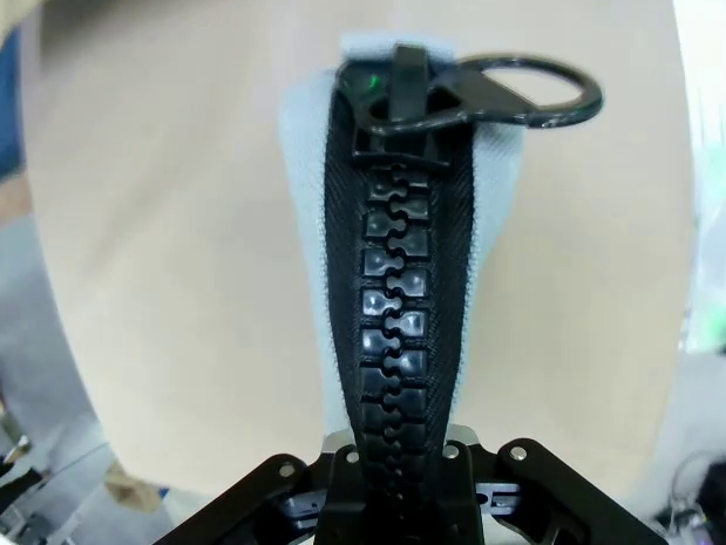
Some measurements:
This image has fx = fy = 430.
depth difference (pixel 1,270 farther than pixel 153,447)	114 cm.
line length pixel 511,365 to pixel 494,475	23 cm.
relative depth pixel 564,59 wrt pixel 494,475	14 cm.
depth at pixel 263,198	31 cm.
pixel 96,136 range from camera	32 cm.
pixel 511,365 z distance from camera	31 cm.
